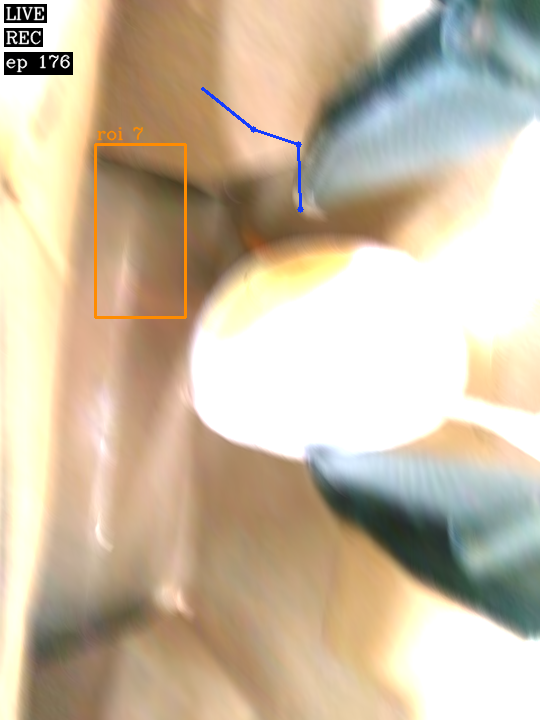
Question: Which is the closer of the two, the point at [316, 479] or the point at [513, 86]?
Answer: The point at [513, 86].

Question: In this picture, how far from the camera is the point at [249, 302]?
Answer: Roughly 11.3 centimeters.

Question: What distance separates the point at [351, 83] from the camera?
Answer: Roughly 7.4 centimeters.

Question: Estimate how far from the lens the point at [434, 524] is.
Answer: Roughly 6.4 centimeters.

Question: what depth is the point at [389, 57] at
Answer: Roughly 6.7 centimeters.

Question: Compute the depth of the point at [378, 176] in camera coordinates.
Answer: Roughly 9.3 centimeters.

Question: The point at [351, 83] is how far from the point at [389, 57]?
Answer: Roughly 0.8 centimeters.

